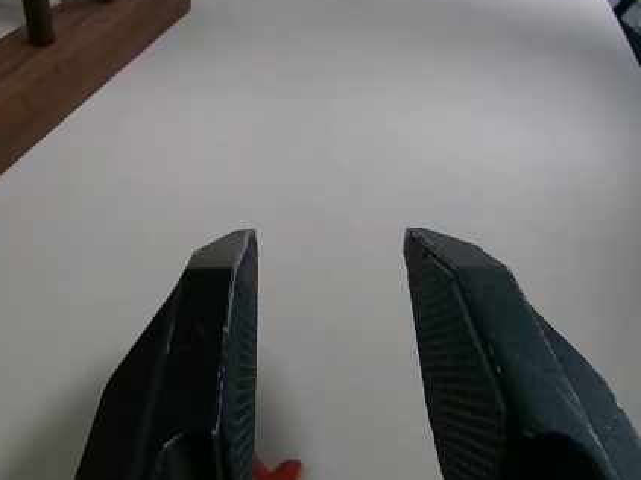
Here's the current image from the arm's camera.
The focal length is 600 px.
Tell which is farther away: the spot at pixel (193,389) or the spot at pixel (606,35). the spot at pixel (606,35)
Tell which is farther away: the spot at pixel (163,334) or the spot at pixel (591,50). the spot at pixel (591,50)
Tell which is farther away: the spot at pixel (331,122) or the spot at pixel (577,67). the spot at pixel (577,67)
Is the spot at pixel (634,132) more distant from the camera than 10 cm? yes
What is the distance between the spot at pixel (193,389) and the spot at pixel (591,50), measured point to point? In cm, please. 26.9 cm
